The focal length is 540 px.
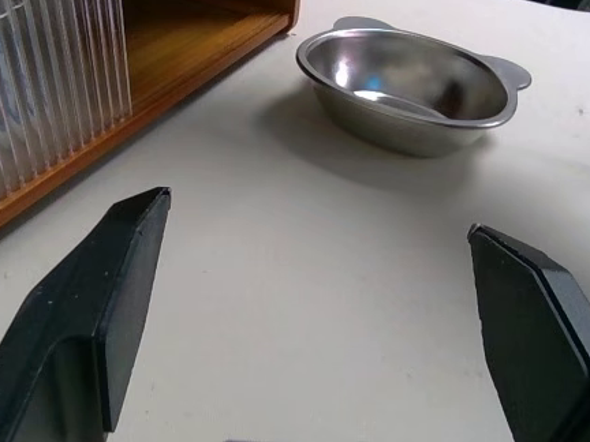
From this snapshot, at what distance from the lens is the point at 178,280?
254mm

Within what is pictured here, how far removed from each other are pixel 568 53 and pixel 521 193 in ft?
0.880

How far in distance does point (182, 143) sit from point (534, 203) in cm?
22.0

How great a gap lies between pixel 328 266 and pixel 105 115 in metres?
0.146

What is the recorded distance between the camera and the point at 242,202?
30.0 centimetres

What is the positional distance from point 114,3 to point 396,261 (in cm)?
19.3

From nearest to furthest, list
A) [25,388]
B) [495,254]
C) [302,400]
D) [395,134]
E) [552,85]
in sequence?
[25,388] → [495,254] → [302,400] → [395,134] → [552,85]

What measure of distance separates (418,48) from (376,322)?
0.777 feet

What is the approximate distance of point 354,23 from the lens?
1.645 ft

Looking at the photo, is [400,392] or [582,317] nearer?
[582,317]

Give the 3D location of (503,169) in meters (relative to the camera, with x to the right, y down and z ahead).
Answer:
(0.136, -0.034, 0.352)

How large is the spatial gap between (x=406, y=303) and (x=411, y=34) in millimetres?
229

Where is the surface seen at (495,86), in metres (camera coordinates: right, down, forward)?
(0.136, -0.092, 0.362)

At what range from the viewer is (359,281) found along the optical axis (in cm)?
26.6

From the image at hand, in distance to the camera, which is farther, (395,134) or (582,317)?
(395,134)

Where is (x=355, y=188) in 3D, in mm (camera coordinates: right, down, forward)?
(36, -19, 319)

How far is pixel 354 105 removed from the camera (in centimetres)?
33.0

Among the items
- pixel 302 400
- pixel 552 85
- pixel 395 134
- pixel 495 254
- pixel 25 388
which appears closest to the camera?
pixel 25 388

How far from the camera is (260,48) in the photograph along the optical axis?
1.469 feet

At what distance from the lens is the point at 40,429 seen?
6.6cm

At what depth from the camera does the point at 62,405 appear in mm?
71

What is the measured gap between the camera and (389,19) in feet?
1.736

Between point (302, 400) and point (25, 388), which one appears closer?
point (25, 388)
